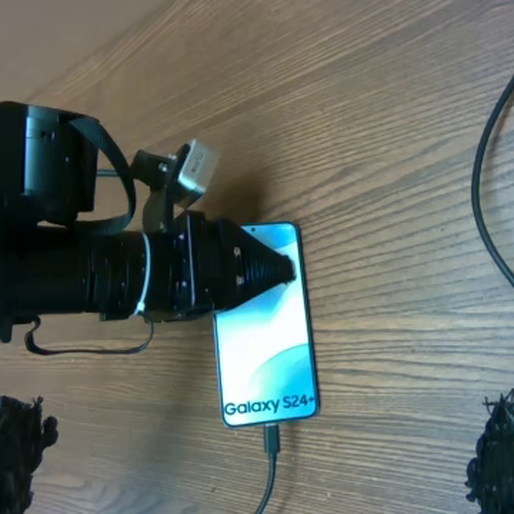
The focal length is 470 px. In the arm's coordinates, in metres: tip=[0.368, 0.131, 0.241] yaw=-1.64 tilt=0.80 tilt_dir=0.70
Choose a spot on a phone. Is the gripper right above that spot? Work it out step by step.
Phone: at (264, 341)
Spot straight below the gripper: (492, 345)
Error right in the image ≈ -0.163 m
Error up in the image ≈ -0.003 m
Image right, in the arm's axes = (cos(yaw), sin(yaw)) = (cos(-1.64), sin(-1.64)) = (-0.069, -0.998)
Image up, in the arm's axes = (-sin(yaw), cos(yaw)) = (0.998, -0.069)
Move = error right × image right + error up × image up = -0.163 × (-0.069, -0.998) + (-0.003) × (0.998, -0.069) = (0.008, 0.163) m
Target = tip + move = (0.368, 0.131) + (0.008, 0.163) = (0.376, 0.294) m
Length of the move = √(0.008² + 0.163²) = 0.163 m
Lined up (within 0.02 m)? 0.163 ≥ 0.02, so no
